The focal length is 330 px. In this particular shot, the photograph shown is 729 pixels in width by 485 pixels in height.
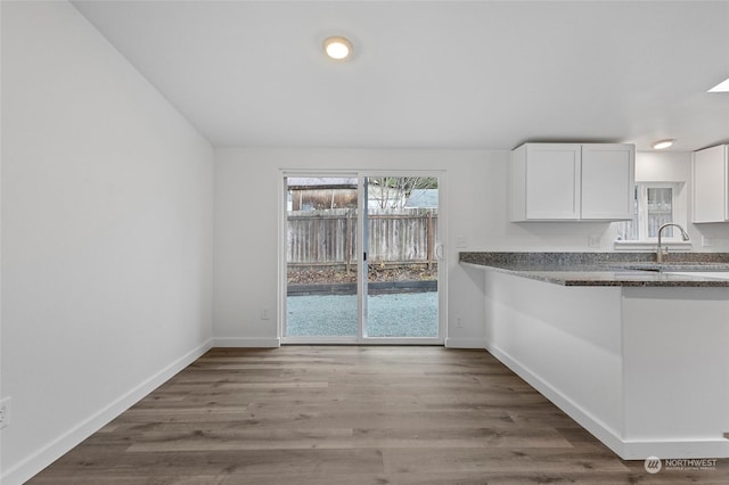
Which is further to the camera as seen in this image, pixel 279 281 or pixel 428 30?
pixel 279 281

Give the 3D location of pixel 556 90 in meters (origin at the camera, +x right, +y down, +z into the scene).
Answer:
(1.37, -1.09, 2.34)

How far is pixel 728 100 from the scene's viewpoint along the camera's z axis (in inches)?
97.3

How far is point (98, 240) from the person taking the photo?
1.82 m

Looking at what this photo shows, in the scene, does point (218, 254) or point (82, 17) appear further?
point (218, 254)

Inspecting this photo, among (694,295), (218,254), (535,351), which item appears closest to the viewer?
(694,295)

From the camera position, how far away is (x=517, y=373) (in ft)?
8.84

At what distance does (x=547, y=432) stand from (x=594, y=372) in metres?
0.42

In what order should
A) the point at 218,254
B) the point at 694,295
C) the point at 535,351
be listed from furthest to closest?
the point at 218,254 → the point at 535,351 → the point at 694,295

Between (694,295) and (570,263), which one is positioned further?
(570,263)

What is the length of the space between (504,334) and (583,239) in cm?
144

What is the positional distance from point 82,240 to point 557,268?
120 inches

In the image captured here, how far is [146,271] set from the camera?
226 centimetres

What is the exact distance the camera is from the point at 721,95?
94.3 inches

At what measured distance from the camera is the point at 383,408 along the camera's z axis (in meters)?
2.11

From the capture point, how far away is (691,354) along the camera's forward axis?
160 cm

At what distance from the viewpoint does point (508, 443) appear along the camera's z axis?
5.71 ft

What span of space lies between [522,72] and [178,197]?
8.93 ft

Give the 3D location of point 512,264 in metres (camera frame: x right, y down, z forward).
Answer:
(1.44, 0.22, 3.19)

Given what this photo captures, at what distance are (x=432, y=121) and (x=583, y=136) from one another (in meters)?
1.51

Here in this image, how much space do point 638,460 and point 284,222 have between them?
321 centimetres

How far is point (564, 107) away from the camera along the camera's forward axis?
2566 millimetres

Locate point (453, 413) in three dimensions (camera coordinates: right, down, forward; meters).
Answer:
(0.56, 1.07, 2.04)
